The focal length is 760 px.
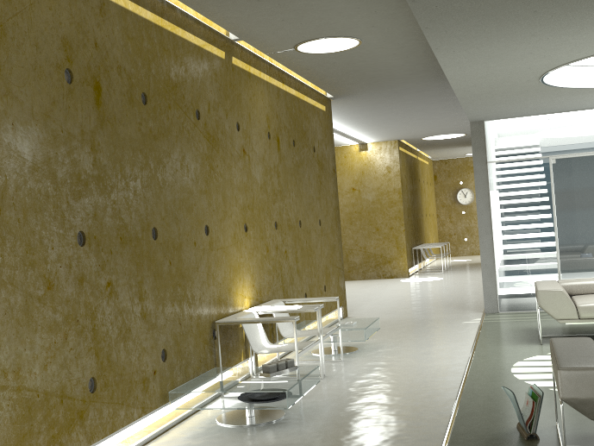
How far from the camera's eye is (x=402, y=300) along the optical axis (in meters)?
13.3

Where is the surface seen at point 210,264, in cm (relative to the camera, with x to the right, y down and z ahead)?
(-75, 36, 660)

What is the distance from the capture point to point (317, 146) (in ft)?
34.9

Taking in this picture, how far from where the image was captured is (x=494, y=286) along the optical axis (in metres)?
10.8

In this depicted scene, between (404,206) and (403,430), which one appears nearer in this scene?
(403,430)

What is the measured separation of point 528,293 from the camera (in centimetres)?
1069

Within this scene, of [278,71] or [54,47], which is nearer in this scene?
[54,47]

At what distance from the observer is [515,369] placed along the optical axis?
271 inches

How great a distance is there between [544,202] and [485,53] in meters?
4.86

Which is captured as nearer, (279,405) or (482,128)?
(279,405)

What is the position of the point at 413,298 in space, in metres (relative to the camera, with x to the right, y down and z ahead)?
(2.04, 1.33, 13.45)

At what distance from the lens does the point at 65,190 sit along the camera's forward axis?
178 inches

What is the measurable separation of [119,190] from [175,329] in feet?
4.15

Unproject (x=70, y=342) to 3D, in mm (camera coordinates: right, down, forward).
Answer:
(-1332, 699, 4452)

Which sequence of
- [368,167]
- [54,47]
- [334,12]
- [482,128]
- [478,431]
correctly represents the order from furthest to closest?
[368,167], [482,128], [334,12], [478,431], [54,47]

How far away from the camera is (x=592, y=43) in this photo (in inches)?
244

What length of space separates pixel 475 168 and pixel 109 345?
7211 mm

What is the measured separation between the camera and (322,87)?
10542mm

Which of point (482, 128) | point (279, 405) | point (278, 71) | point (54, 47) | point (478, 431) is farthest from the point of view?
point (482, 128)

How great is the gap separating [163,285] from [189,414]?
109 cm

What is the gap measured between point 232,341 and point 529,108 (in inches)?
207

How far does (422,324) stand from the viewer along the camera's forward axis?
10.2m

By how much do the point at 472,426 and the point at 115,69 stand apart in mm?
3421
